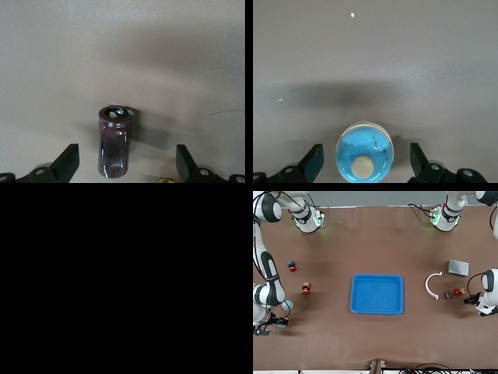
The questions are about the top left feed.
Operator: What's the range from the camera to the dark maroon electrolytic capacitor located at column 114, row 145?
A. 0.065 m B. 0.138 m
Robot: B.
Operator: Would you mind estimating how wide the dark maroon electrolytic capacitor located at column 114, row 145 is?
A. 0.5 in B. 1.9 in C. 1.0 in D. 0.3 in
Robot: C.
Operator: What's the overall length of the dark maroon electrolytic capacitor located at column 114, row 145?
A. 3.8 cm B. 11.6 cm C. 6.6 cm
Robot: C.
